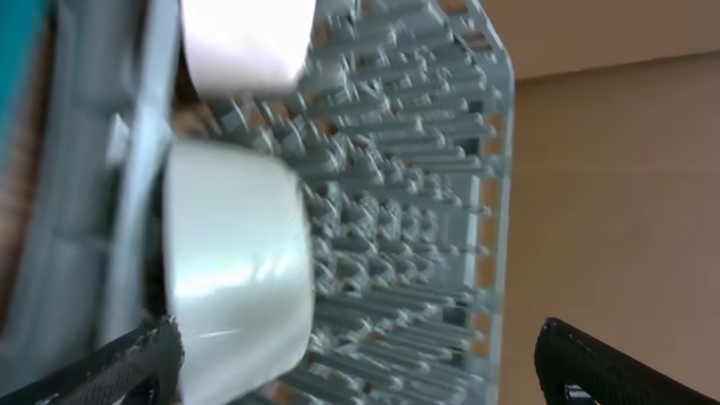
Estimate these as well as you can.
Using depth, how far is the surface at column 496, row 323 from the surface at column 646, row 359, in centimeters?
30.2 cm

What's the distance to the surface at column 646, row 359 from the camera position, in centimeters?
59.7 cm

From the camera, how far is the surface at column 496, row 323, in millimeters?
507 mm

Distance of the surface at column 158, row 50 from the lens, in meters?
0.128 m

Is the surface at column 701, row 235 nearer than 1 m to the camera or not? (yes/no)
yes

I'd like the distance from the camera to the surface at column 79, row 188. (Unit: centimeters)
15.0 cm

